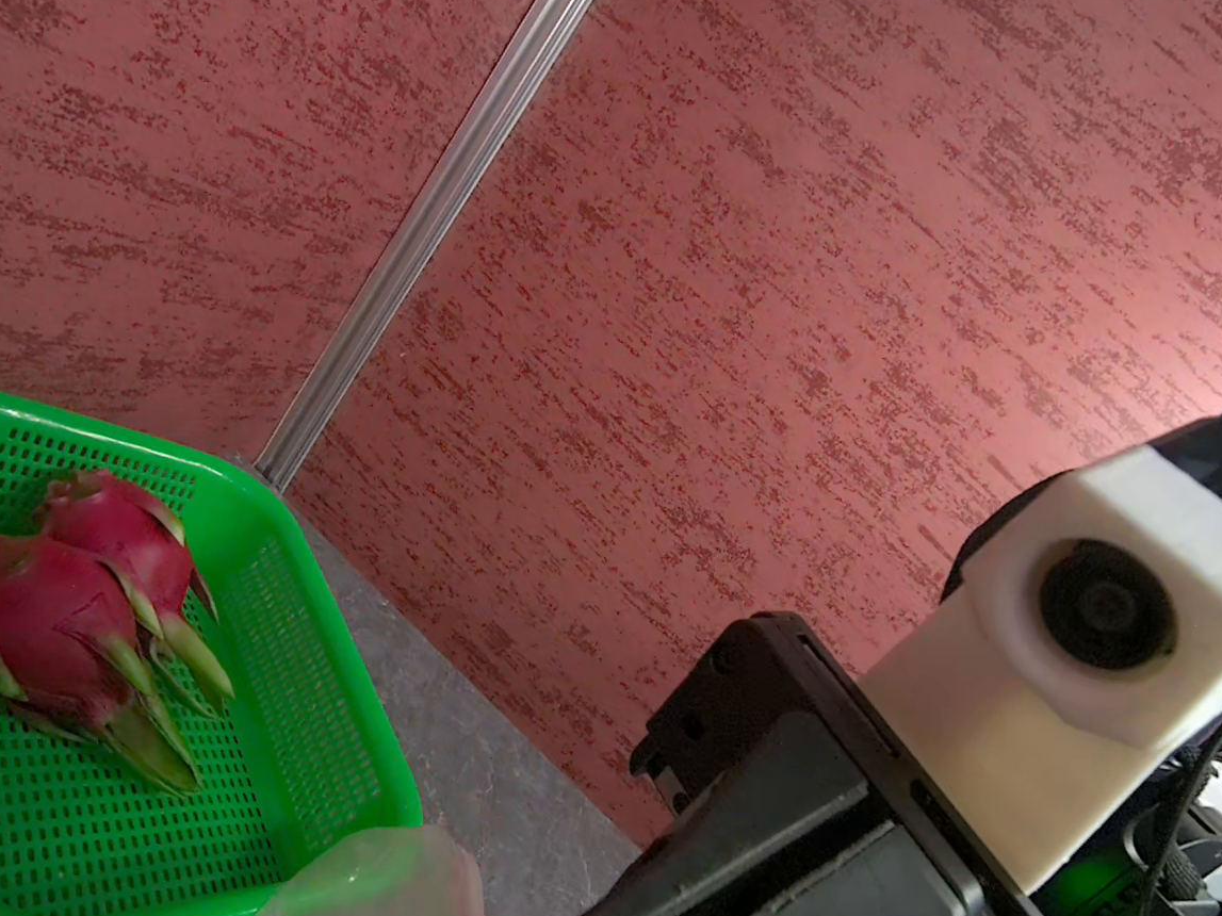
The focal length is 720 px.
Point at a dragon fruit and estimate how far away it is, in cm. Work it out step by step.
Location: (34, 607)
Endpoints: (27, 721), (131, 611)
Span in pixels = √((131 - 27)² + (721 - 611)²) = 151 px
Physical span ≈ 8.6 cm
Distance from the camera = focal length × physical span / span in pixels = 720 × 8.6 / 151 = 41.0 cm
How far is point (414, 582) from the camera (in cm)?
88.4
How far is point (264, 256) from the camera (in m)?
0.632
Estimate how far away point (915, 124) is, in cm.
66.8
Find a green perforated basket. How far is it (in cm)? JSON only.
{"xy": [69, 869], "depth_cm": 39.6}
